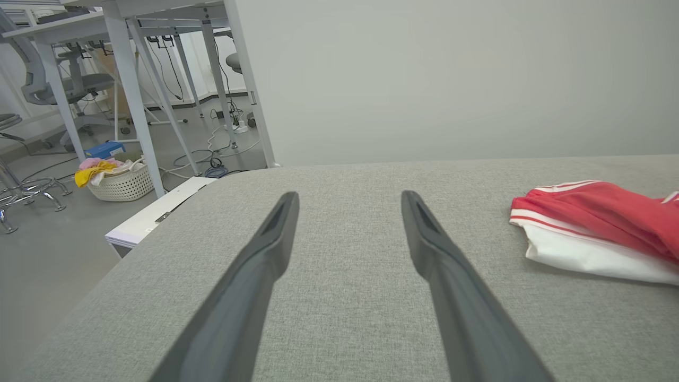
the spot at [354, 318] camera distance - 22 cm
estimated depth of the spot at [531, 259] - 22 cm
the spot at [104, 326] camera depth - 24 cm
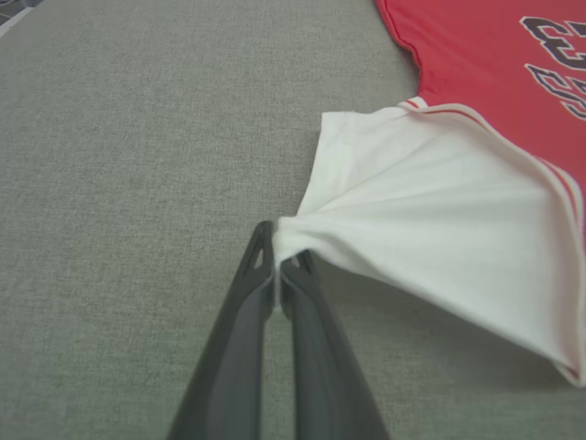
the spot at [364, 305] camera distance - 14 cm
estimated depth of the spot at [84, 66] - 20 cm
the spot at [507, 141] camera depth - 17 cm
